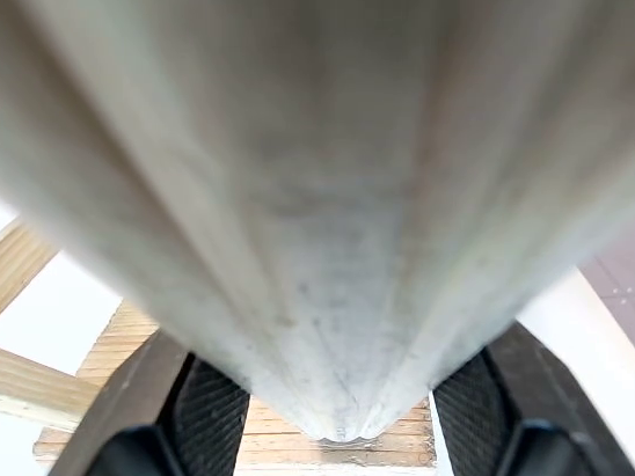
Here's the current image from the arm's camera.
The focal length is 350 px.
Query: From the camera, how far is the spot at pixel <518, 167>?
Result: 4.0 centimetres.
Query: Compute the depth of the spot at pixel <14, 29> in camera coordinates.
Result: 3.4 centimetres.
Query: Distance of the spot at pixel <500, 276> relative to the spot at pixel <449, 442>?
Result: 4.6 centimetres.
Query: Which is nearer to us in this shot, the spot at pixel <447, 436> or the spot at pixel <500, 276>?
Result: The spot at pixel <500, 276>.
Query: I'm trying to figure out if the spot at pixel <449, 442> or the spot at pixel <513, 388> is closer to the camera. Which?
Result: The spot at pixel <513, 388>.
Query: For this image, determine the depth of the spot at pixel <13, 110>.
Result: 3.8 centimetres.
